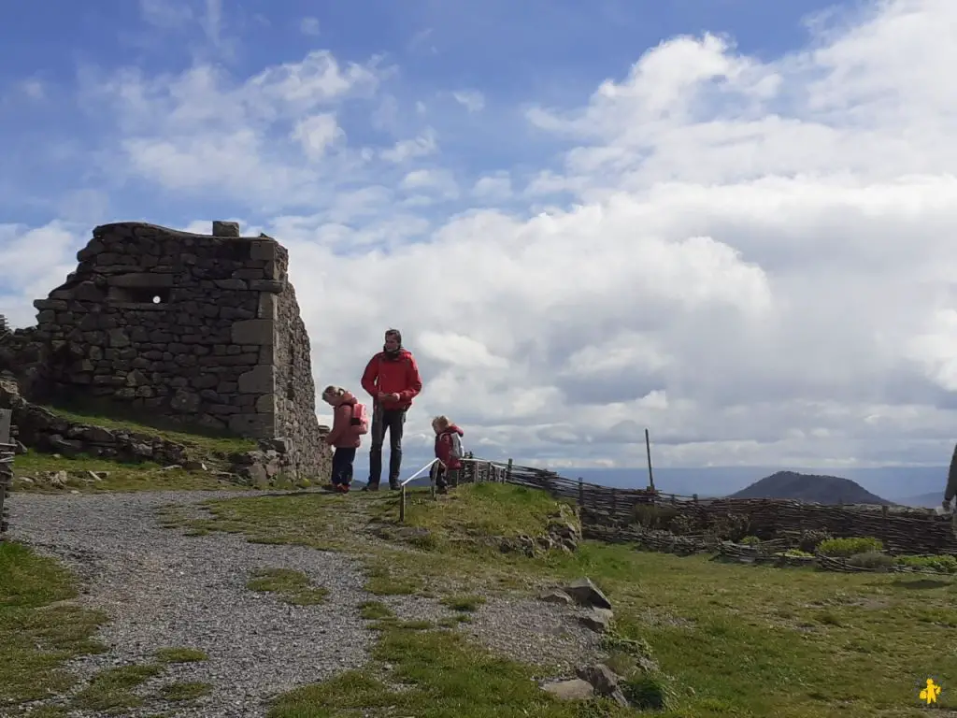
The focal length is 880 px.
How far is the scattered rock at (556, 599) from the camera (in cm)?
1078.9
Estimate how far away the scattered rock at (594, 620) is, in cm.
993.4
